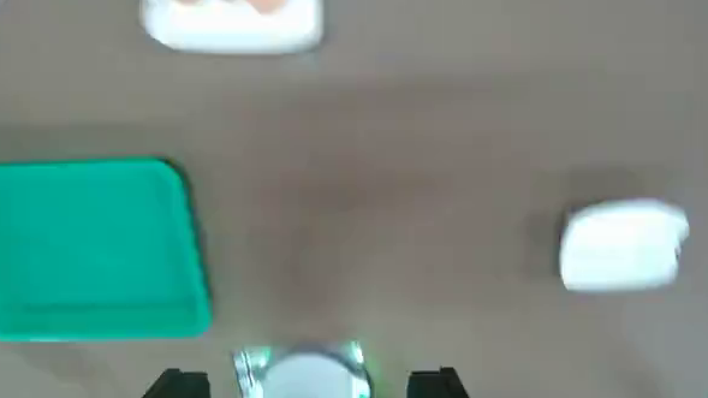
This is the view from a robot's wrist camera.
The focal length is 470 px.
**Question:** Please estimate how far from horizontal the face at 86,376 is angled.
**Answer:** roughly 0°

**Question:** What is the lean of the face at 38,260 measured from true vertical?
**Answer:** roughly 90°

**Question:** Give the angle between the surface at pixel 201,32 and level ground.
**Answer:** roughly 12°

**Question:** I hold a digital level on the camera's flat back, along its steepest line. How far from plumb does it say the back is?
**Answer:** roughly 66°

